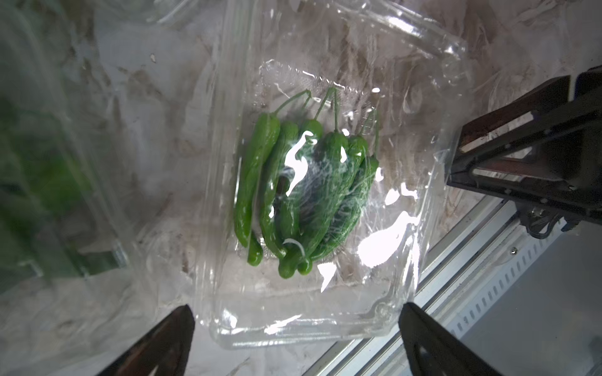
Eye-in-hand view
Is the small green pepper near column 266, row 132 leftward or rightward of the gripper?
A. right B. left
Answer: B
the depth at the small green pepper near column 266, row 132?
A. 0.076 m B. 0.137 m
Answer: B
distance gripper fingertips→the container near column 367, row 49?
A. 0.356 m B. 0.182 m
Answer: B
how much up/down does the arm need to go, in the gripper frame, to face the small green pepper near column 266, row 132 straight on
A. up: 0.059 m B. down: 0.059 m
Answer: A
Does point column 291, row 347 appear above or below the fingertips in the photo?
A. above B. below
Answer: B
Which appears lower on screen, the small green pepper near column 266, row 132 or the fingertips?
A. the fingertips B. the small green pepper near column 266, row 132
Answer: A
